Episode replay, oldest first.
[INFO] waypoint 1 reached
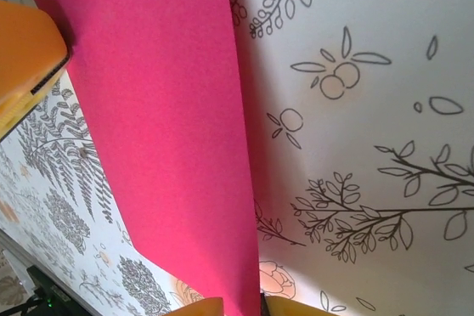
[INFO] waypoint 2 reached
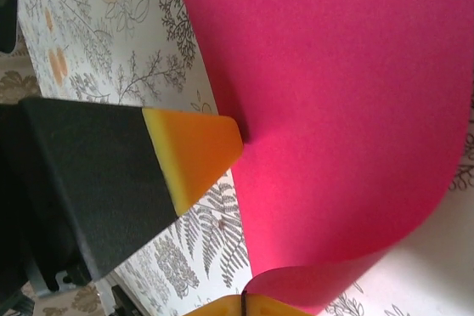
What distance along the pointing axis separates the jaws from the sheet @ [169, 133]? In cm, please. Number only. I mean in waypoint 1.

3.1

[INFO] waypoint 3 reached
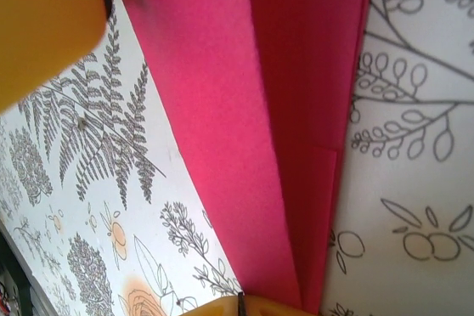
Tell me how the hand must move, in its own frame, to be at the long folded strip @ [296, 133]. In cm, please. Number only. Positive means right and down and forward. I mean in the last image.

[1.0, -5.3, -0.8]

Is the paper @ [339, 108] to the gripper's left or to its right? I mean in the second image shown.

right

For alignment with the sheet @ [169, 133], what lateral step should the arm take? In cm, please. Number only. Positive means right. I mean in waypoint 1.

-2.3

